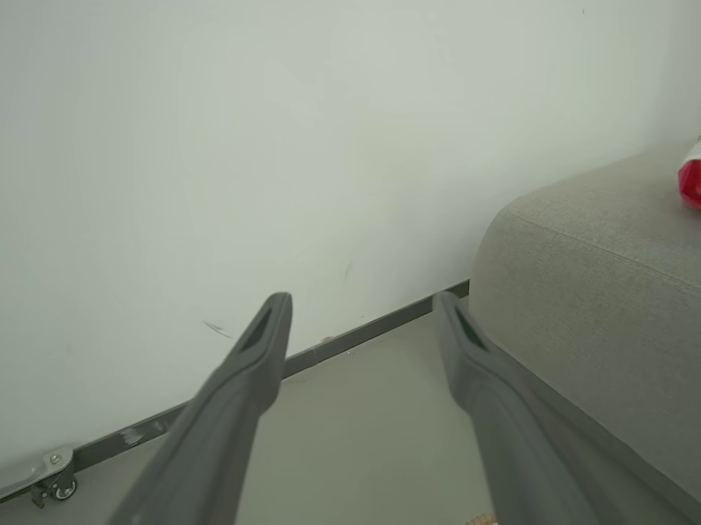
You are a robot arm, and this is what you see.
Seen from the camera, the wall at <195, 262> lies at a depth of 23.3 in.
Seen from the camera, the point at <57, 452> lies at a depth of 23.6 in.
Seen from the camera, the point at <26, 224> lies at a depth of 18.7 in.
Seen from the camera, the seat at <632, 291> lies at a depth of 15.0 in.
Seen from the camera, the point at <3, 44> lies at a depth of 15.4 in.
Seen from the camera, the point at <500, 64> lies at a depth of 26.6 in.
